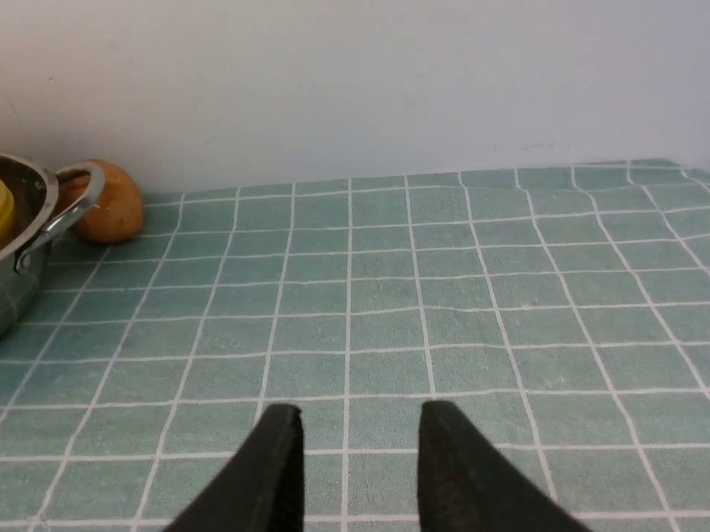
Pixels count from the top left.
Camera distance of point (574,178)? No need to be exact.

Maybe 58 centimetres.

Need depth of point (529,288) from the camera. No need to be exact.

That's 45 centimetres.

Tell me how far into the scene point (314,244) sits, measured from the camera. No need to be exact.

About 51 centimetres.

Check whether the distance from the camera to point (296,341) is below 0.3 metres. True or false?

false

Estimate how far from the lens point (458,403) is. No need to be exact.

Point (458,403) sits about 36 centimetres away.

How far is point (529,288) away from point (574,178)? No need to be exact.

That's roughly 18 centimetres.

